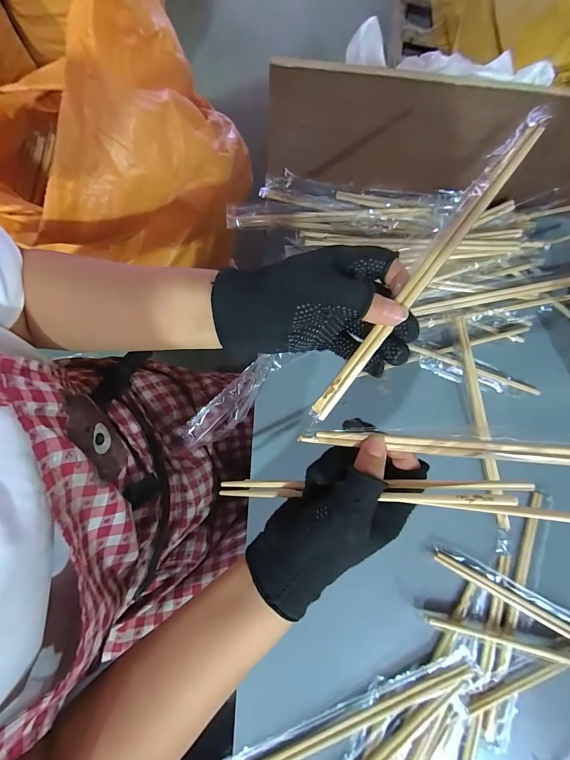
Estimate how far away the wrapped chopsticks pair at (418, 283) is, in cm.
23.6
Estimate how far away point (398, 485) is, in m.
0.256
